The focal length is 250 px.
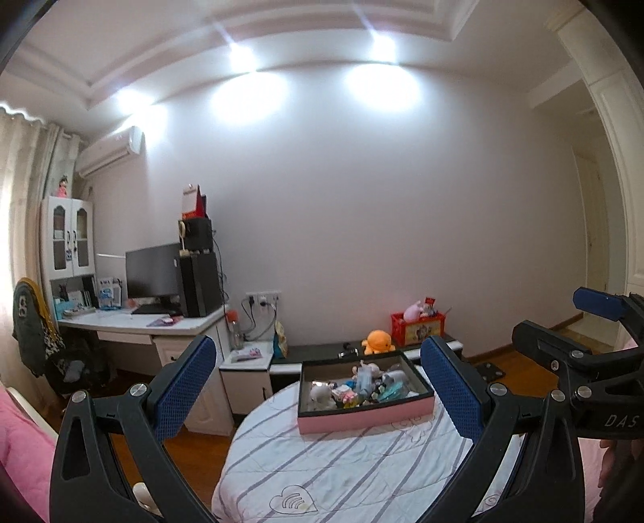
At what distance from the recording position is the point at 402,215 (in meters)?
1.612

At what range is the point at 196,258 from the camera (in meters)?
1.289

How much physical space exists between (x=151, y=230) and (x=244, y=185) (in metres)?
0.848

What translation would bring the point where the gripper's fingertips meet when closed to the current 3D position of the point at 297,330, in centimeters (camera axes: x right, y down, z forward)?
(-12.5, 40.9, 151.8)

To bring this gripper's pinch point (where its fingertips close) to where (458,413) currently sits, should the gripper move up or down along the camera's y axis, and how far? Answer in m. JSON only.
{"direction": "down", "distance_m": 0.022}

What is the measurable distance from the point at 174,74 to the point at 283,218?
155.8cm

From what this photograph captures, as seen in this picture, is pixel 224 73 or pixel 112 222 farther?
pixel 112 222

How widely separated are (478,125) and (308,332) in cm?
223.8

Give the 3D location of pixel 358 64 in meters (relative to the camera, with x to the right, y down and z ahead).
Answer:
(0.348, -1.658, 1.541)

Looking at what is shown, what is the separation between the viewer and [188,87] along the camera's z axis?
5.012 feet

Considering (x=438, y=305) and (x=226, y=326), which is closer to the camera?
(x=226, y=326)

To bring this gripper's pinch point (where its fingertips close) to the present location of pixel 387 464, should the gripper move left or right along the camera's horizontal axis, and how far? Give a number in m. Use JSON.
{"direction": "right", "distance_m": 0.119}

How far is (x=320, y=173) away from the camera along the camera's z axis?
159.7cm

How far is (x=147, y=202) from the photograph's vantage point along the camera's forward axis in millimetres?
1610

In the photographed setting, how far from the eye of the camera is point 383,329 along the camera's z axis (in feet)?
5.409

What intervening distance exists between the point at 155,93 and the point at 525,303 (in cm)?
382.4

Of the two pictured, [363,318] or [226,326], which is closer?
[226,326]

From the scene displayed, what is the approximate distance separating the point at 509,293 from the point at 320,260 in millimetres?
1658

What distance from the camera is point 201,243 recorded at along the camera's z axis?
138.8cm

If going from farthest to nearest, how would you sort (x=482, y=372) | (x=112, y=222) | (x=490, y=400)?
(x=112, y=222) > (x=482, y=372) > (x=490, y=400)

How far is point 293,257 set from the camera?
162.4cm

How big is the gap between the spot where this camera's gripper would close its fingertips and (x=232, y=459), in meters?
0.402

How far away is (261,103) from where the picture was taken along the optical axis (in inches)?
61.76

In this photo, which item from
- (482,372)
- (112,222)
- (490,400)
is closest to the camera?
(490,400)

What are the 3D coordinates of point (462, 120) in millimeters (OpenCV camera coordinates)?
(1234, -1216, 1563)

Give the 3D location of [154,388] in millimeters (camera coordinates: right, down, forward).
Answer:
(-59, 45, 68)

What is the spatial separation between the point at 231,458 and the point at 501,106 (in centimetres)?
299.9
